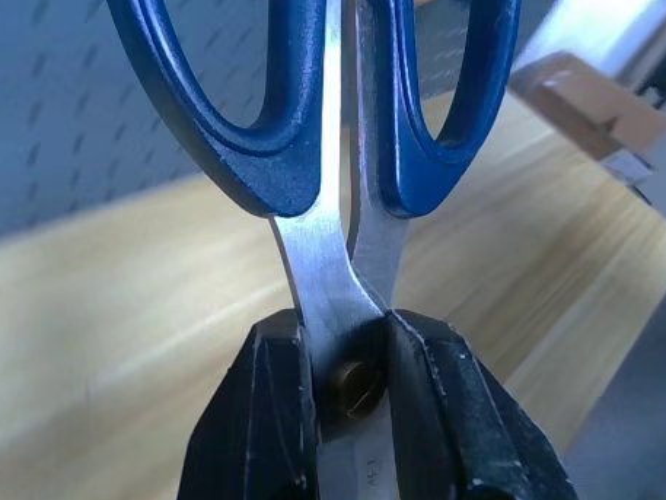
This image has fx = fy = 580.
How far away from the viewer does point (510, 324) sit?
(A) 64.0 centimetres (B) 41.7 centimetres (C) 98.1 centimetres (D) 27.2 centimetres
B
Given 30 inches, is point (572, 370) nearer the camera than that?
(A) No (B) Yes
B
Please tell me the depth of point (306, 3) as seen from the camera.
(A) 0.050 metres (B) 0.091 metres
B
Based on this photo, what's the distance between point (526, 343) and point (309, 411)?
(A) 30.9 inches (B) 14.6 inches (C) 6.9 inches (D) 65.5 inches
B
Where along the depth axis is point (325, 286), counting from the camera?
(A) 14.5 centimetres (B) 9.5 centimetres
B
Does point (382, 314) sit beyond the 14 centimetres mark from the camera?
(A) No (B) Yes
A
